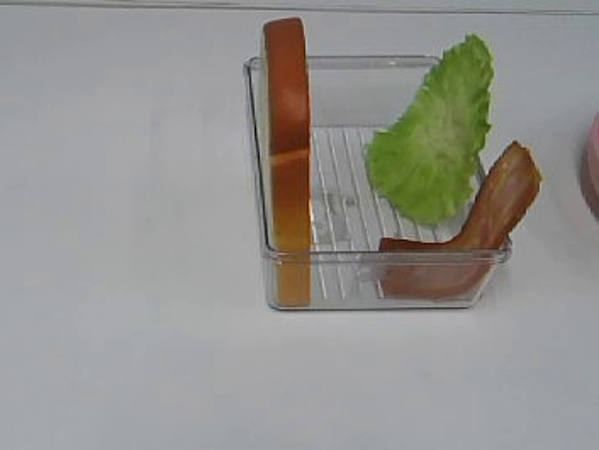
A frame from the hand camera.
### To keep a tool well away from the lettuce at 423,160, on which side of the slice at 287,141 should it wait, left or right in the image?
left

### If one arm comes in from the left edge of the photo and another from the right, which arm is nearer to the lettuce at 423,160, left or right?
right

